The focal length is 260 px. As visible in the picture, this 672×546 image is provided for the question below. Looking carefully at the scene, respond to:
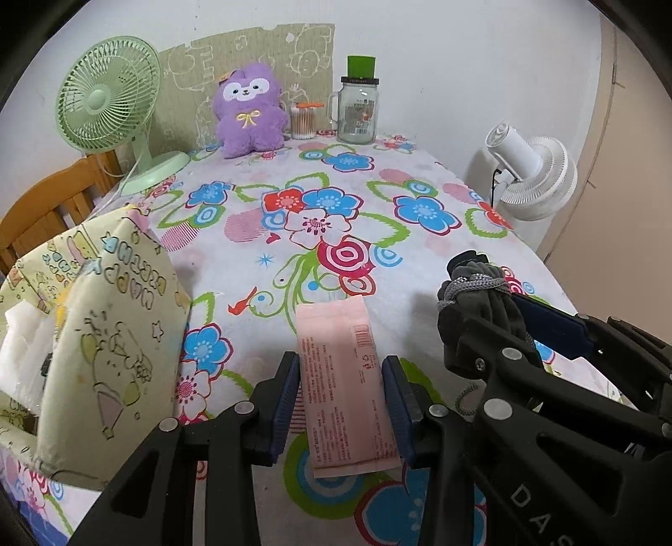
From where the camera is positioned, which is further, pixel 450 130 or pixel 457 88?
pixel 450 130

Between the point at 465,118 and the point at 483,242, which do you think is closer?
the point at 483,242

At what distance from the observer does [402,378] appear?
9.5cm

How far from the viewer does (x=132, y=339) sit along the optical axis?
0.101 metres

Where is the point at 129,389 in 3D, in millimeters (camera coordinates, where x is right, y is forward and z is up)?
(-102, 88, -47)

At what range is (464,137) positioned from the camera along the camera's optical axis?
0.599m

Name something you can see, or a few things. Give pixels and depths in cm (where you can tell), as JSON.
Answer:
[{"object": "packet", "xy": [347, 384], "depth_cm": 11.4}, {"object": "tabletop", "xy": [420, 252], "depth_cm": 23.5}, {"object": "bag", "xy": [105, 336]}]

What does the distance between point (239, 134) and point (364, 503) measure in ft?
1.717

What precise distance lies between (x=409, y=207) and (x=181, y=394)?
0.296 metres

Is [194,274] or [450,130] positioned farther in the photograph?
[450,130]

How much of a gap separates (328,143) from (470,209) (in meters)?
0.301

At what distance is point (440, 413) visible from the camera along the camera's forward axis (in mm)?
71

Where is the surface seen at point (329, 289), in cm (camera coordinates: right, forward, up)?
(-0.7, 20.2, 0.3)

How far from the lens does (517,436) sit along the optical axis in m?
0.037

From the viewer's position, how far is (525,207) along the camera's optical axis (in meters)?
0.522

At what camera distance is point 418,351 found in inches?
6.63

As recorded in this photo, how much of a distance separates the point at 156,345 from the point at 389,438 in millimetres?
136

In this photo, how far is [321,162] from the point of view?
374mm
